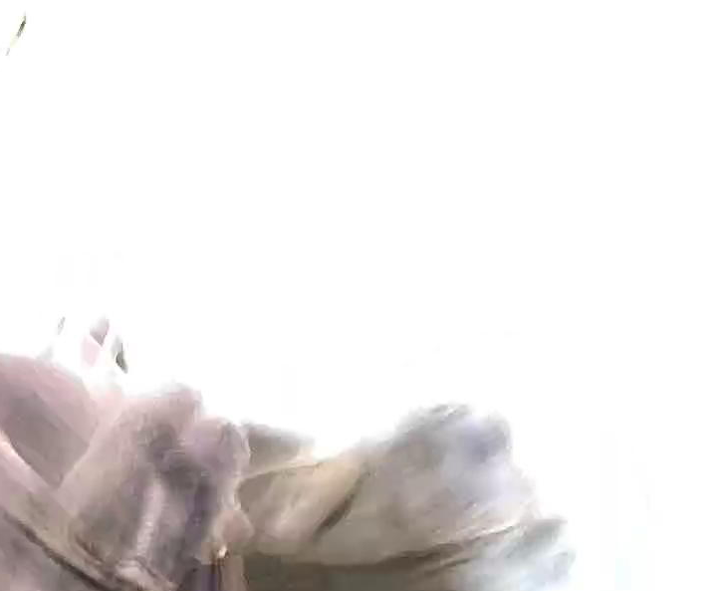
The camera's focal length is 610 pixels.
Query: What's the depth to the spot at pixel (623, 153)? Use a full sentence.
Result: Along the camera's viewing axis, the spot at pixel (623, 153) is 14.6 cm out.
Query: Quick one: depth of the spot at pixel (464, 28)? Use a full sentence.
Result: The camera depth at the spot at pixel (464, 28) is 19.7 cm.
Query: Estimate depth: the spot at pixel (582, 306). Use a full sentence.
Result: As far as I can tell, the spot at pixel (582, 306) is 14.9 cm from the camera.
Query: What is the distance between the camera and the spot at pixel (78, 53)? Use a full sentence.
Result: The camera sees the spot at pixel (78, 53) at a depth of 60.9 cm.
Query: I'd like to know the distance between the spot at pixel (532, 156) and the spot at pixel (464, 28). Reply in plain English.
Result: Straight-line distance, the spot at pixel (532, 156) to the spot at pixel (464, 28): 6.0 cm.
Query: Estimate depth: the spot at pixel (532, 156). Use a full sentence.
Result: The distance from the camera to the spot at pixel (532, 156) is 16.8 cm.
Query: Estimate the distance from the camera to the spot at pixel (615, 183). Use a full sentence.
Result: The spot at pixel (615, 183) lies at roughly 14.7 cm from the camera.
Query: Estimate how far from the lens the spot at pixel (448, 307) is. Use a full sentence.
Result: Seen from the camera, the spot at pixel (448, 307) lies at a depth of 18.2 cm.
